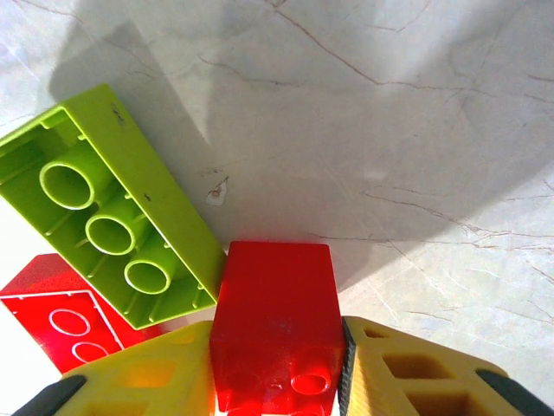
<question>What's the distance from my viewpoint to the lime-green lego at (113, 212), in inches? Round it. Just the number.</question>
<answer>3</answer>
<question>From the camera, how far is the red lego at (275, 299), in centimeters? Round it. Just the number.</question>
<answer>9</answer>
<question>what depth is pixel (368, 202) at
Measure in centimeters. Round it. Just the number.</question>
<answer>10</answer>
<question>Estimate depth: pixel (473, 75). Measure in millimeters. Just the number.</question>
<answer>83</answer>
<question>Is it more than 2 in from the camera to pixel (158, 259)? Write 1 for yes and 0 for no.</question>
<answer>1</answer>
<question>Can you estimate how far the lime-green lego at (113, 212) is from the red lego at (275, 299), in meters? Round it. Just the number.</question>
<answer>0.05</answer>
